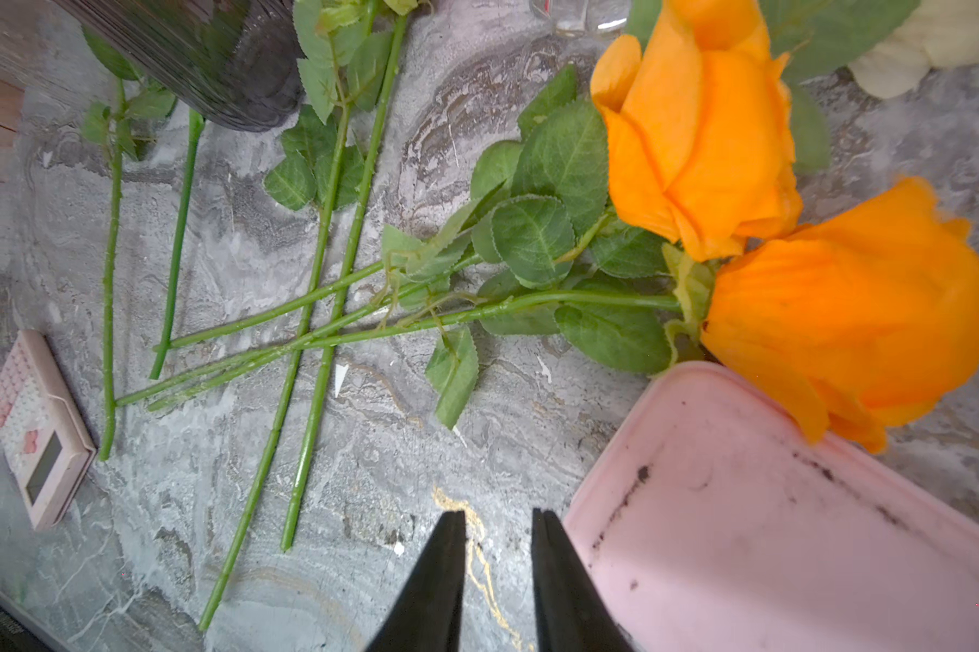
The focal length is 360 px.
Find the gripper displacement, left-right and up-down in the camera view, that aligns it with the pink tray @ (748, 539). Spell it out. Answer: three inches right, one inch down
What left-right and up-down translation of the end effector aligns it with the orange rose @ (694, 102), leaving depth alone? Spell it out. Answer: two inches right, four inches up
In gripper-forward terms, how far away is the orange rose @ (694, 102) from the tips? Spell it out. Answer: two inches
Advance the TCP 1 inch along its approach direction: would it remain short of the pink tray? Answer: no
